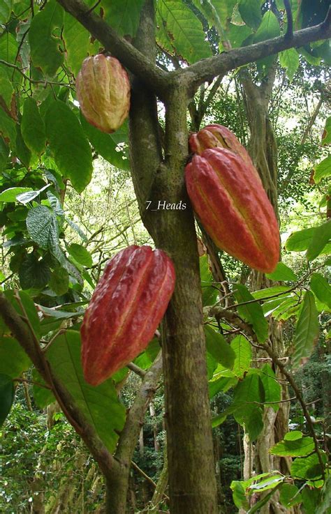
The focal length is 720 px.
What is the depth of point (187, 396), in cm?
88.9
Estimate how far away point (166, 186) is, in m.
1.004
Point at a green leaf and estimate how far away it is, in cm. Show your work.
Pixel: (85, 393)
Opposite edges: (56, 339), (117, 438)
Size in pixels = √((117 − 56)² + (438 − 339)²) = 116 px
Real size ≈ 17.7 cm
Distance = focal length × real size ÷ size in pixels = 720 × 17.7 ÷ 116 = 109.9 cm
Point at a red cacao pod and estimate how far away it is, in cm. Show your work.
Pixel: (125, 310)
Opposite edges: (89, 381), (154, 250)
Size in pixels = √((154 − 89)² + (381 − 250)²) = 146 px
Real size ≈ 18.9 cm
Distance = focal length × real size ÷ size in pixels = 720 × 18.9 ÷ 146 = 93.2 cm
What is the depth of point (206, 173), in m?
0.987
